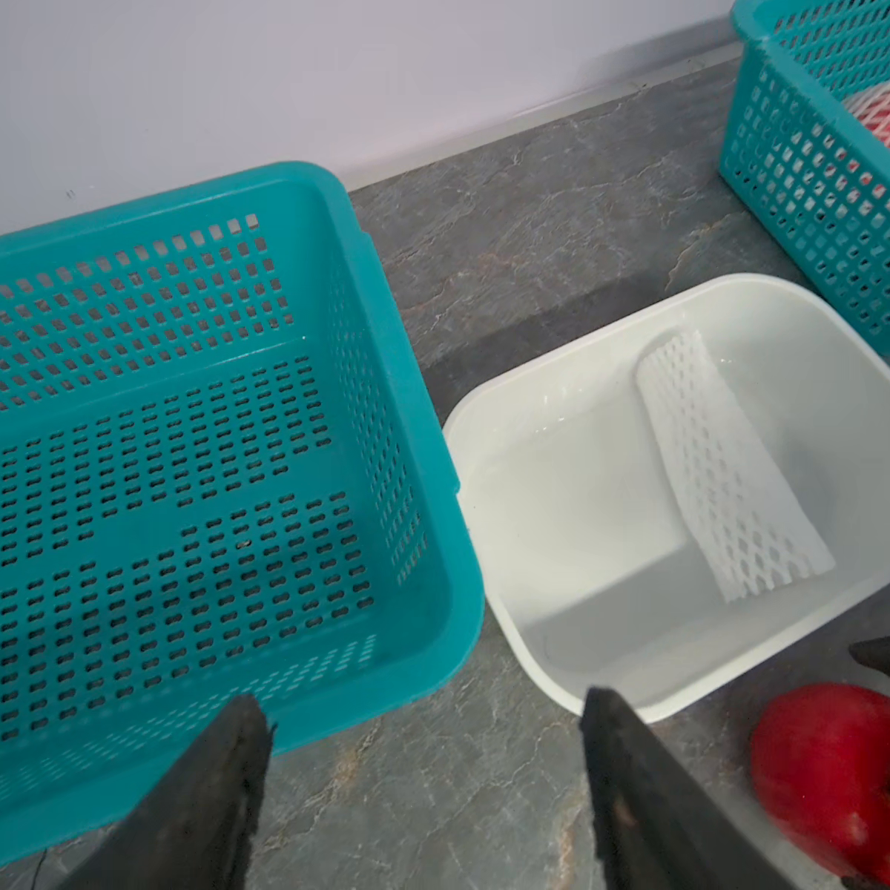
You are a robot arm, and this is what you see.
Query: Is the white tub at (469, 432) left or right of the gripper, and by how much (centimetres)? A rough figure will do. Just the number. Count right as positive.
Result: 3
Query: How far to go forward till I'm level with the white tub (centimetres)? A rough figure will do. Just the number.
Result: 20
